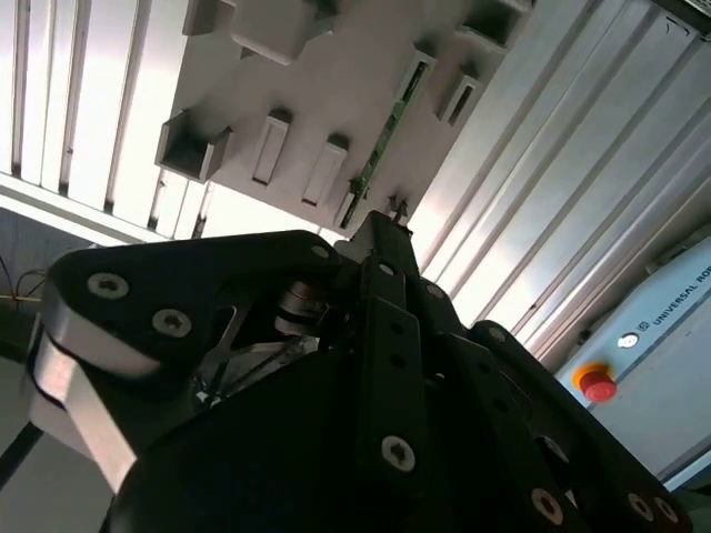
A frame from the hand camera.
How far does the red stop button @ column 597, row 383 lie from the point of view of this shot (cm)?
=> around 39.2 cm
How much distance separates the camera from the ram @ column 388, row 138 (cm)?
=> around 31.7 cm
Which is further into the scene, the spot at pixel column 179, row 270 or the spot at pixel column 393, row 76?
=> the spot at pixel column 393, row 76
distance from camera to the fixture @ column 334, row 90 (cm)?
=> around 32.0 cm
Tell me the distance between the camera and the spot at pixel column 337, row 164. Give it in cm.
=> around 33.9 cm
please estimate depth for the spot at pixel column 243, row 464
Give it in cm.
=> around 6.2 cm
